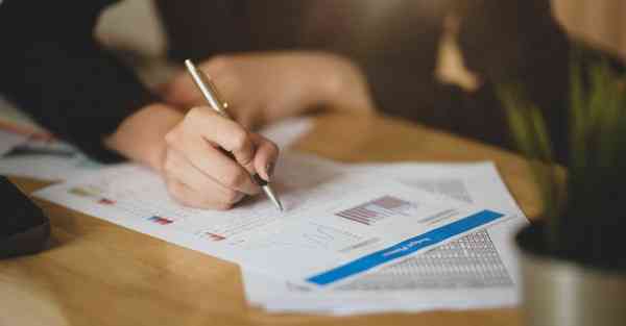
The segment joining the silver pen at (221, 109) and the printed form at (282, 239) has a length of 11.3 cm.
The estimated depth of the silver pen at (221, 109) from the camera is 67.9 cm.
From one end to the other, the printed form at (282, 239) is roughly 31.4 cm.
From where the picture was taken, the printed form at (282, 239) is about 62.3 cm away.
